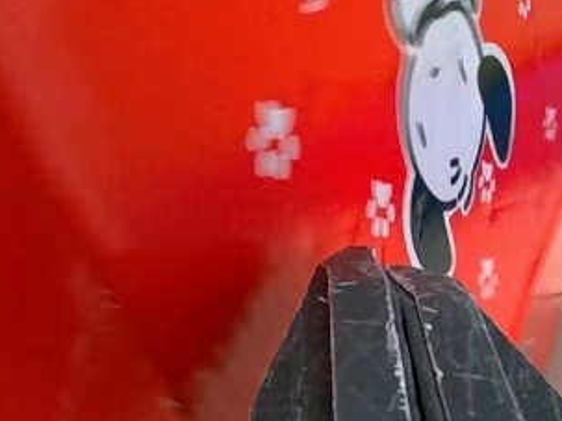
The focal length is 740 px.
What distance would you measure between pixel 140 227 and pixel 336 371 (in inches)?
1.21

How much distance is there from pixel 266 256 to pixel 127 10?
37 millimetres

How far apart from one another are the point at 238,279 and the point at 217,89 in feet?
0.081

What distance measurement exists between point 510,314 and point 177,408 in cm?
11.3

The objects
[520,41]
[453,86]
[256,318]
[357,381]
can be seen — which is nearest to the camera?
[357,381]

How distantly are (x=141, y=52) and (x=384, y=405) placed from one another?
0.048 metres

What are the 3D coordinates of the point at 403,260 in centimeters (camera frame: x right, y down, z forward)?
(2.2, 0.9, 13.2)

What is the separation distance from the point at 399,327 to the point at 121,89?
0.132 feet

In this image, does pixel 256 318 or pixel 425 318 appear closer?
pixel 425 318

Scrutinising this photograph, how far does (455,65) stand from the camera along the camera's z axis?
14.7 cm

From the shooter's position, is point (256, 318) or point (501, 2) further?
point (501, 2)

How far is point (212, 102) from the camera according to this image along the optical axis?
94 mm

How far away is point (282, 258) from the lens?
10.5cm

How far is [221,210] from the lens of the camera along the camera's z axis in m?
0.095

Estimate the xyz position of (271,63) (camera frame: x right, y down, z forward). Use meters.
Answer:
(-0.001, -0.020, 0.102)

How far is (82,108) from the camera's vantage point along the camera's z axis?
0.265 ft

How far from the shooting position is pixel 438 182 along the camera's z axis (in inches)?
5.63

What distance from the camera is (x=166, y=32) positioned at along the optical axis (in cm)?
8.8

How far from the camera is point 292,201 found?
10.6cm

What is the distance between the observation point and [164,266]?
88 millimetres

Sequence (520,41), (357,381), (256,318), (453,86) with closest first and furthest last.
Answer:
(357,381) < (256,318) < (453,86) < (520,41)

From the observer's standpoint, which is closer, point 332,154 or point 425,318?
point 425,318

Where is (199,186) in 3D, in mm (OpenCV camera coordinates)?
(-10, -3, 92)
